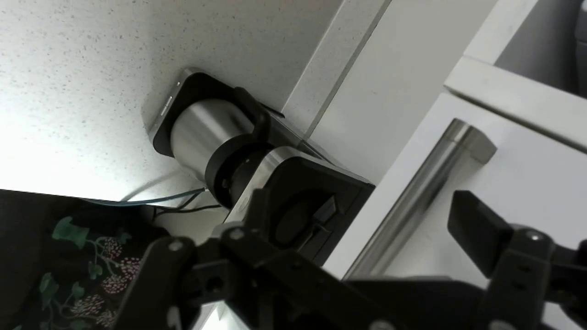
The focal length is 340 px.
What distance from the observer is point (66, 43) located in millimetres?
491

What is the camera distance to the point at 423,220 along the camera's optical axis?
0.681 ft

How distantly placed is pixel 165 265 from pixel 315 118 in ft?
2.17

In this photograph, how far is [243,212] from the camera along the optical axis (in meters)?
0.42

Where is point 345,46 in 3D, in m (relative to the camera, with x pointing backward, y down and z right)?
(-0.724, -0.260, 0.108)

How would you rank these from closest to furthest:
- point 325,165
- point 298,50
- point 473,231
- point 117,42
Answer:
point 473,231 < point 325,165 < point 117,42 < point 298,50

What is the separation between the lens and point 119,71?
0.55 meters

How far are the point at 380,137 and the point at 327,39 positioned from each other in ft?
0.90

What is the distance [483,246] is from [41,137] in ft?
2.06

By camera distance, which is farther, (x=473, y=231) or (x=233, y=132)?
(x=233, y=132)

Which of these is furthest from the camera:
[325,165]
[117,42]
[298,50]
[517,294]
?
[298,50]

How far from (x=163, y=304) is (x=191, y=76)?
1.854 ft

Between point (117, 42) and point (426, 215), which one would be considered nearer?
point (426, 215)

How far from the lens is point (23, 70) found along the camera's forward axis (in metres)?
0.48

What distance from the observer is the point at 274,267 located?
91mm

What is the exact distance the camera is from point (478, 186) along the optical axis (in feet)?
0.63

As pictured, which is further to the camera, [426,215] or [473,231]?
[426,215]

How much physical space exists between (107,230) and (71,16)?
67.3 centimetres

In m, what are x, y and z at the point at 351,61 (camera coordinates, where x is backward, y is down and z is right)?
(-0.717, -0.224, 0.120)

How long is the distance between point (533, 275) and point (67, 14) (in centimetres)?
59.6

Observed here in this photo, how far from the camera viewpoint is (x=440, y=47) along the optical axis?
59.9 centimetres

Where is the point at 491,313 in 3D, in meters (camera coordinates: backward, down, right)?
(-0.072, 0.032, 0.042)

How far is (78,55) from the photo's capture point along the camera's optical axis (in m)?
0.51
